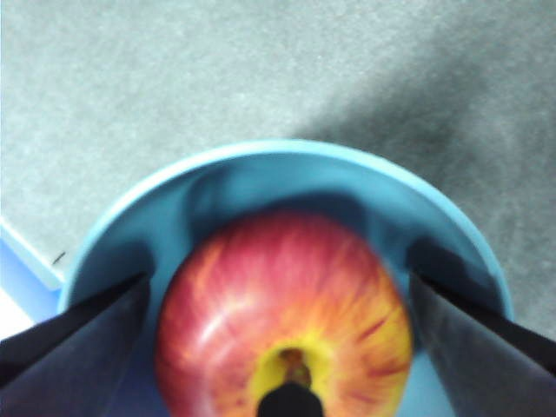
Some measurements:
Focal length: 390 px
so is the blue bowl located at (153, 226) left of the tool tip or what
Yep
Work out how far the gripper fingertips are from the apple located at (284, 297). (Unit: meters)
0.043 m
